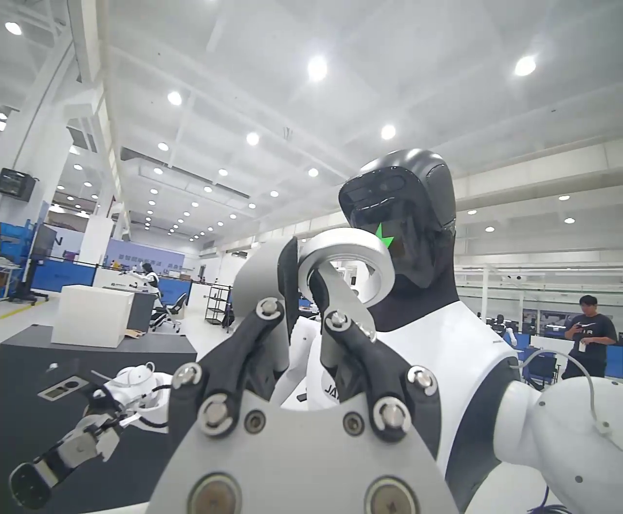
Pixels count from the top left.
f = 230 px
Between pixel 151,53 and pixel 443,19, the nearer to the camera turns out to be pixel 443,19.
Between pixel 509,96 and pixel 505,29, the nearer to the camera turns out to be pixel 505,29.
The range from the camera to pixel 252,44 is 3.66 m.
The estimated distance from pixel 75,57 to pixel 505,29 is 7.11 m.
The distance from pixel 151,53 to pixel 487,69 is 5.79 m.
Pixel 487,69 has a depth from the camera of 3.50 m.
